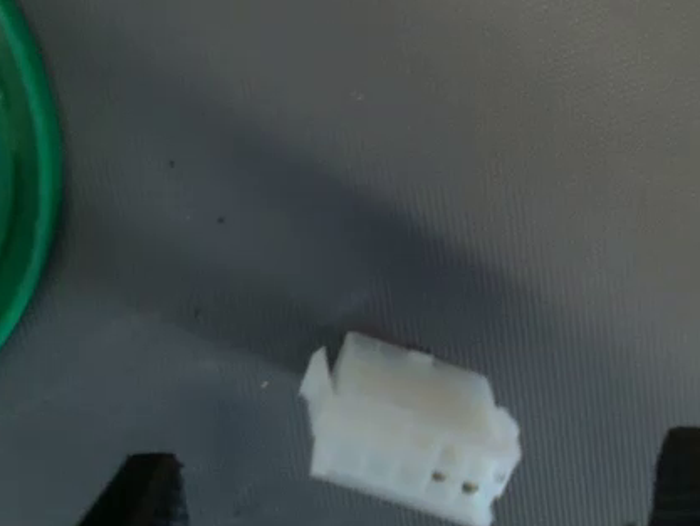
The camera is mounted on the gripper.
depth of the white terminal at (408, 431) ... 129 millimeters
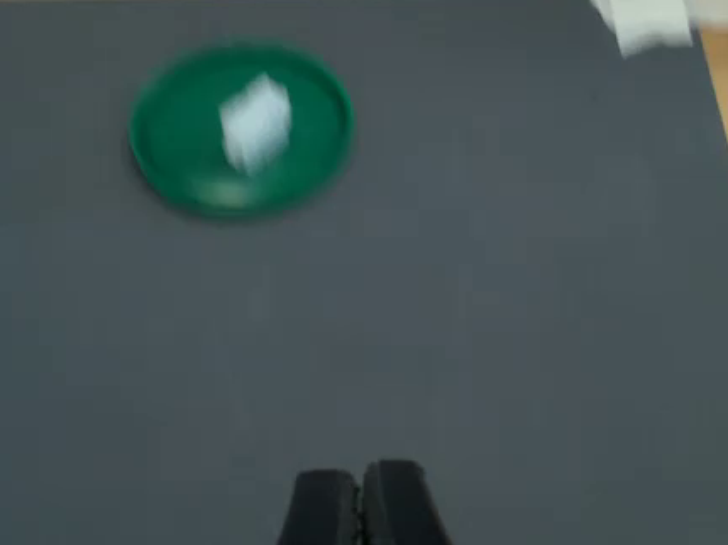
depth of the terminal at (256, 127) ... 390 millimeters
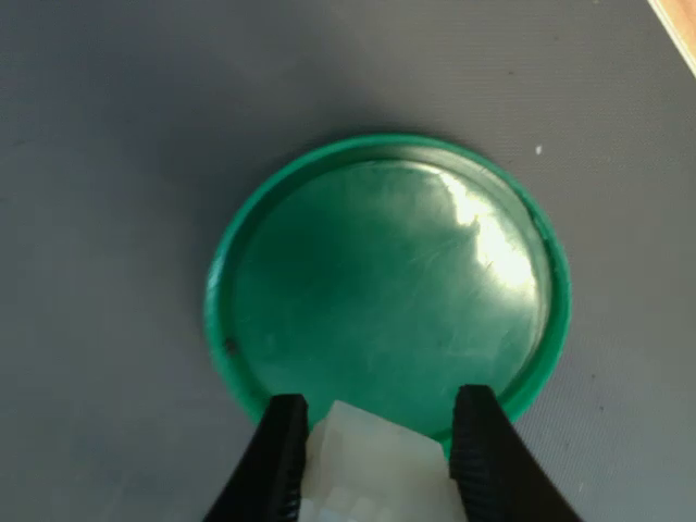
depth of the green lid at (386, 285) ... 159 millimeters
